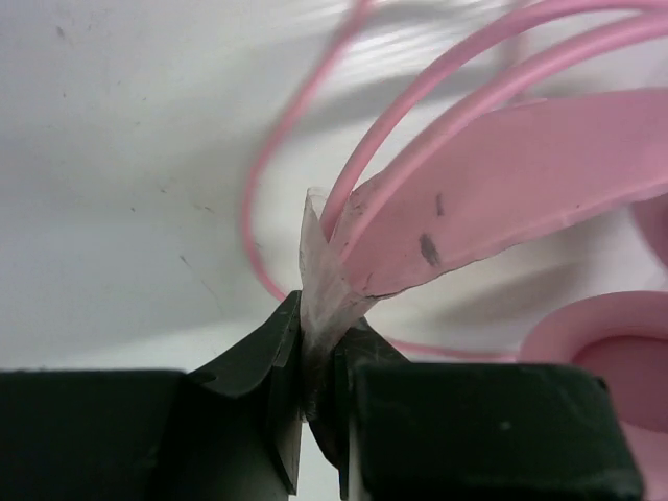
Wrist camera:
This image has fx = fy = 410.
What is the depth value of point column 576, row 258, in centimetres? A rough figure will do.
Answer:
It's roughly 25 centimetres from the lens.
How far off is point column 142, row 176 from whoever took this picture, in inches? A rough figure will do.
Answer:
Point column 142, row 176 sits about 7 inches away.
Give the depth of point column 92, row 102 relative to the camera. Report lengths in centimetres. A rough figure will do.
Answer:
Somewhere near 16 centimetres.
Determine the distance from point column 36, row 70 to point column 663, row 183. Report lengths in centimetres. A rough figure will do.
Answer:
Estimated: 19 centimetres.
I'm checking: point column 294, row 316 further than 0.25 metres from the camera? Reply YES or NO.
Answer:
NO
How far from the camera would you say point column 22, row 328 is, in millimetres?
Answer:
It's 197 millimetres away.
